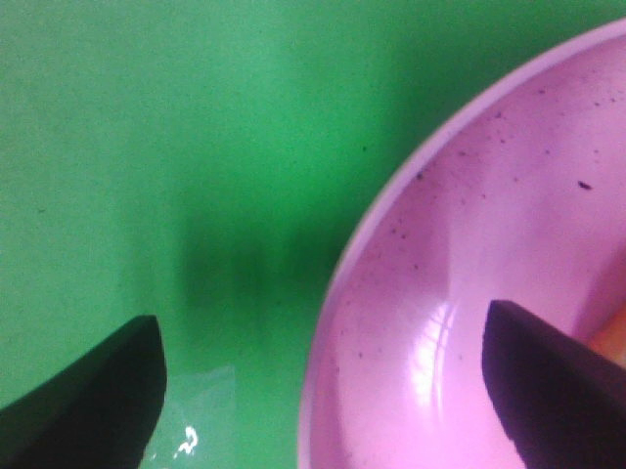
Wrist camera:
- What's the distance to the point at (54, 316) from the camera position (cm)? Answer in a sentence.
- The depth of the point at (54, 316) is 13.8 cm.
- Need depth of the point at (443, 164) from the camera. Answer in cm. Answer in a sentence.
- The estimated depth of the point at (443, 164) from the camera is 13.4 cm.
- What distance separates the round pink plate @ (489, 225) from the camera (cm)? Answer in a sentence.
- The estimated depth of the round pink plate @ (489, 225) from the camera is 13.9 cm.
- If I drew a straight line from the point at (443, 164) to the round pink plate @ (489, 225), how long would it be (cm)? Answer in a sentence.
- The distance from the point at (443, 164) to the round pink plate @ (489, 225) is 2.2 cm.
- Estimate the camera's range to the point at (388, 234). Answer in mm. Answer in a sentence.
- In this image, the depth of the point at (388, 234) is roughly 135 mm.
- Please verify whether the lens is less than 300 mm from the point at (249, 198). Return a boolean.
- true
